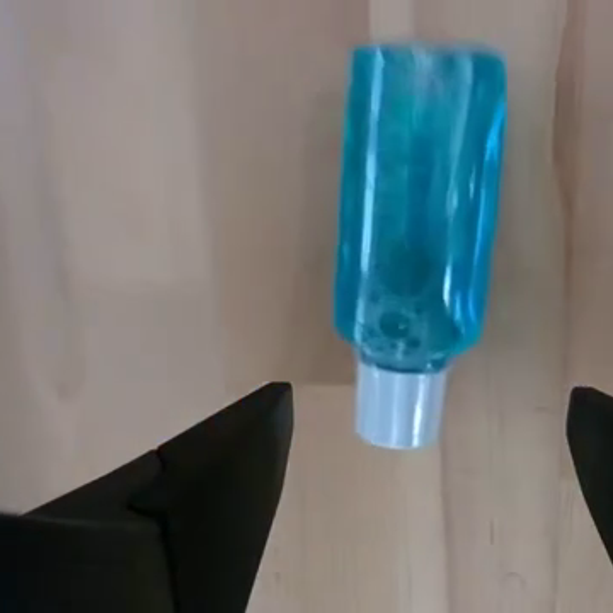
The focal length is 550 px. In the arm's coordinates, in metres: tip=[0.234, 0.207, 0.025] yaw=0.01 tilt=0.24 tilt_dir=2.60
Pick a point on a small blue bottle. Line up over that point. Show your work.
Small blue bottle: at (419, 239)
Going straight down, the gripper lands at: (437, 377)
Offset right in the image: about -0.004 m
Offset up in the image: about 0.032 m
Image right, in the arm's axes = (cos(yaw), sin(yaw)) = (cos(0.01), sin(0.01)) = (1.000, 0.010)
Image up, in the arm's axes = (-sin(yaw), cos(yaw)) = (-0.010, 1.000)
Move = offset right * image right + offset up * image up = -0.004 * (1.000, 0.010) + 0.032 * (-0.010, 1.000) = (-0.004, 0.032) m
Target = tip + move = (0.234, 0.207) + (-0.004, 0.032) = (0.230, 0.239) m
Distance to move = sqrt((-0.004)^2 + 0.032^2) = 0.032 m
Already lined up (within 0.02 m)? 0.032 >= 0.02, so no
